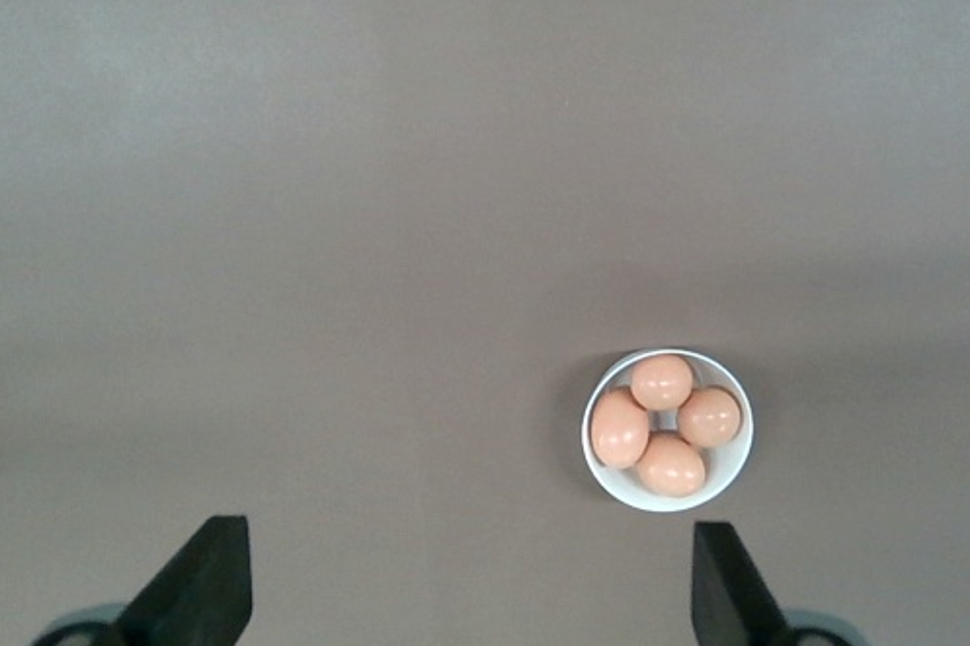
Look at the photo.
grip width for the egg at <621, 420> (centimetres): 4.0
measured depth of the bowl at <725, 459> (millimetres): 528
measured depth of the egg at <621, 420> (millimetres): 520
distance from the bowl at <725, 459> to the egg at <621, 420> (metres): 0.080
